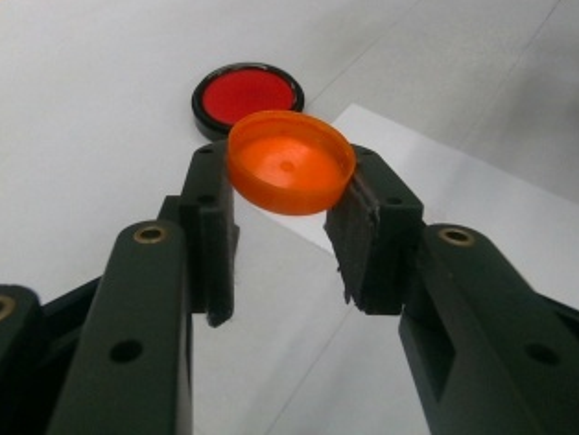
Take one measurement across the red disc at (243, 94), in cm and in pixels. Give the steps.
True size ≈ 6.6 cm
Edge pixels: (193, 113), (290, 77)
Size in the image = √((290 - 193)² + (113 - 77)²) = 103 px
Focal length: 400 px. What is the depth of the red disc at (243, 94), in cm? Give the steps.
Depth = focal length · true size / size in the image = 400 · 6.6 / 103 = 25.6 cm
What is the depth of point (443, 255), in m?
0.069
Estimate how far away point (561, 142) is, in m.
0.235
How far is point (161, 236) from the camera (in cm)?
7.6
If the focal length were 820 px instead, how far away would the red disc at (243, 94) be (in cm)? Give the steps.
Depth = focal length · true size / size in the image = 820 · 6.6 / 103 = 52.5 cm
